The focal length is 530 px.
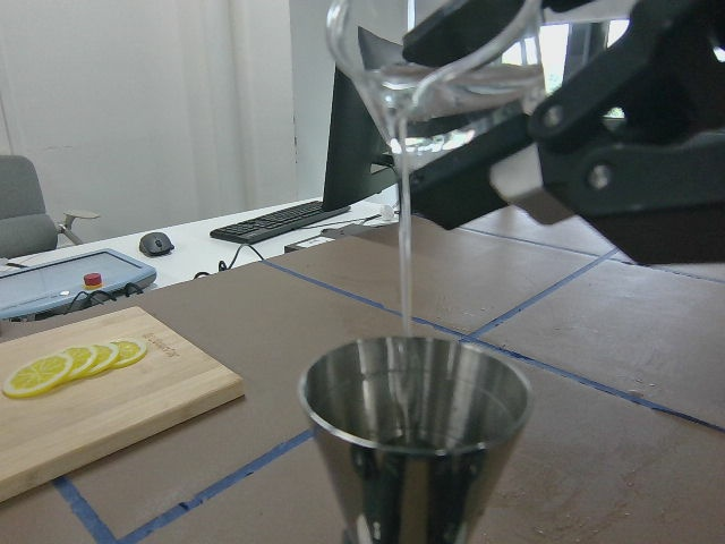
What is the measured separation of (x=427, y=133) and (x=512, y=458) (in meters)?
0.306

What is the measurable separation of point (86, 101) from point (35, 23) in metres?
0.345

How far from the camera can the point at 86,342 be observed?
546 mm

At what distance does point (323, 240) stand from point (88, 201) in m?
1.835

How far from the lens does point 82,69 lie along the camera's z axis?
230.6 centimetres

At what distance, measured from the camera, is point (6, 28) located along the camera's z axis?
207.0 cm

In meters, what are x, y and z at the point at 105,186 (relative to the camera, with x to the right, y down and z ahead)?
(-1.217, -0.420, 2.491)

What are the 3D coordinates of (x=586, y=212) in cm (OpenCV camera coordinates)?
(5.5, -1.6, 13.0)

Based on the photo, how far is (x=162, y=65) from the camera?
256.6cm

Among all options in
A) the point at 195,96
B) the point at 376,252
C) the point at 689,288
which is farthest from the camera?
the point at 195,96

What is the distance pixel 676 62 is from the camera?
0.127 metres

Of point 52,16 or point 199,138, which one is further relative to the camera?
point 199,138

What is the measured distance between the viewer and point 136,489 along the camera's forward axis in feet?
1.222

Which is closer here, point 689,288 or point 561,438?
point 561,438

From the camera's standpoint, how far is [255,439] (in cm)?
42.6

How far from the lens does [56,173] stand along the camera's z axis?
2324 mm

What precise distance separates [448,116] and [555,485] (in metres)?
0.306
